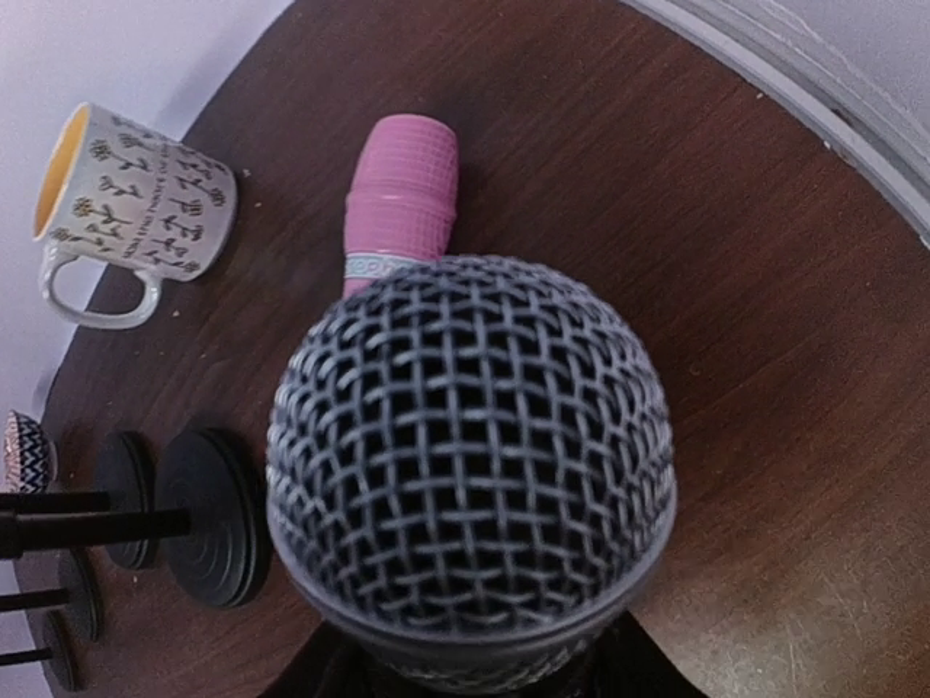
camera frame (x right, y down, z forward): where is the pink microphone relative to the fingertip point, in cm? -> (-2.7, -11.6, 8.7)
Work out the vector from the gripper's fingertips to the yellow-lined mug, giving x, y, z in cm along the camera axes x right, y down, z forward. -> (-18.9, -13.4, 12.6)
